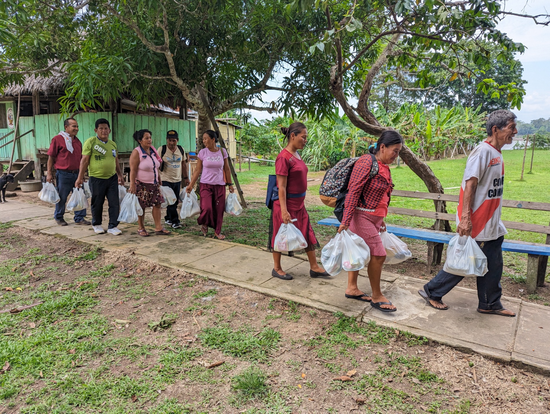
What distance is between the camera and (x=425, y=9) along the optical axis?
4.69 metres

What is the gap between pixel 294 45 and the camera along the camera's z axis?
21.3 feet

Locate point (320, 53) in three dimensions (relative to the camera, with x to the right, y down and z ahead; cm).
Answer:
(79, -265, 643)

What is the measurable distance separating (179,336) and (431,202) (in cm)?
931

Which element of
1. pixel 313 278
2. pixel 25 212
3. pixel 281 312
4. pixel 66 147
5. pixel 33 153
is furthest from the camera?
pixel 33 153

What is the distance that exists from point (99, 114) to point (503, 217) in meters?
10.0

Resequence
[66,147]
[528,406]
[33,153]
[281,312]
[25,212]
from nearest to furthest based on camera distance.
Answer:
[528,406] < [281,312] < [66,147] < [25,212] < [33,153]

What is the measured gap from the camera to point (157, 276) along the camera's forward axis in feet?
14.5

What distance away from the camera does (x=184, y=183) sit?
9078 mm

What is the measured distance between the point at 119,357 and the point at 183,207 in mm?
3498

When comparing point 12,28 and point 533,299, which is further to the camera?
point 12,28

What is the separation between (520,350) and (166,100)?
10.6 metres

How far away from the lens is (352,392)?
247 centimetres

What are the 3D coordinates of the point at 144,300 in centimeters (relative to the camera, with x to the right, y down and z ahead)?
(-134, 96, 381)

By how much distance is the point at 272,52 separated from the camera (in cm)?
673

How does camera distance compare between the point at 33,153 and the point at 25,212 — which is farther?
the point at 33,153

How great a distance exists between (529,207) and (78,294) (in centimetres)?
545

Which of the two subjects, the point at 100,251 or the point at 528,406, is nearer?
the point at 528,406

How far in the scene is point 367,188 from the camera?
3289 mm

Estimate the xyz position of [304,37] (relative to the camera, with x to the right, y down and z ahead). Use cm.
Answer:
(51, -295, 645)

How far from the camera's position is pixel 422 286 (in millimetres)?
4082

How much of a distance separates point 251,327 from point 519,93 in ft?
15.9

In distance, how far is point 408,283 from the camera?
416 cm
